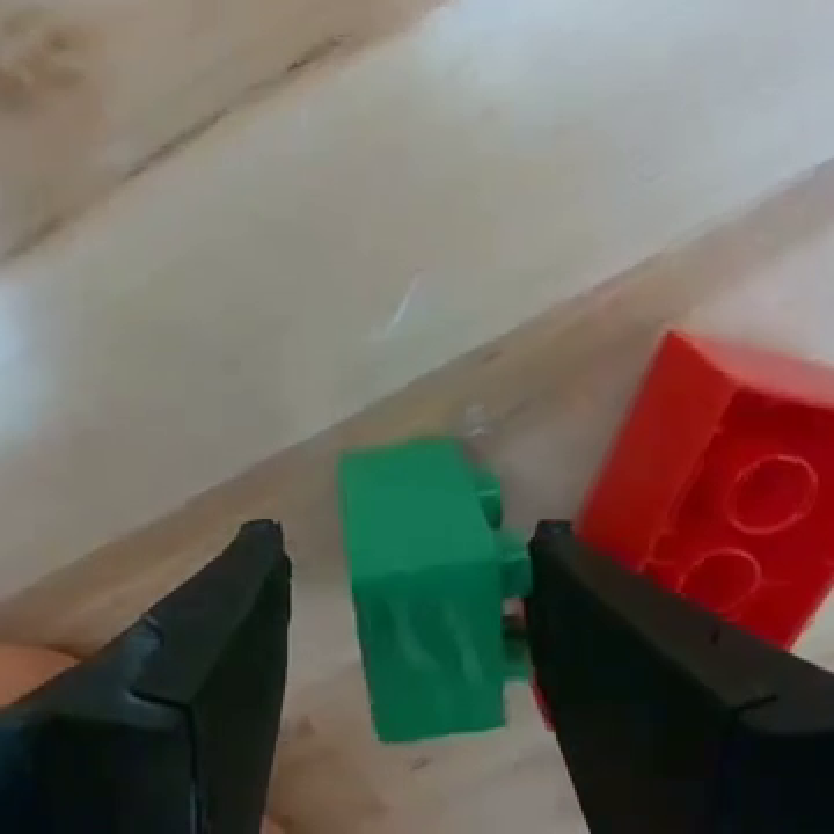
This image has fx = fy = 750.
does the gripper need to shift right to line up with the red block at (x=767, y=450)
Yep

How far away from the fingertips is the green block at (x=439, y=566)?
The green block at (x=439, y=566) lies roughly 1.8 cm from the fingertips.

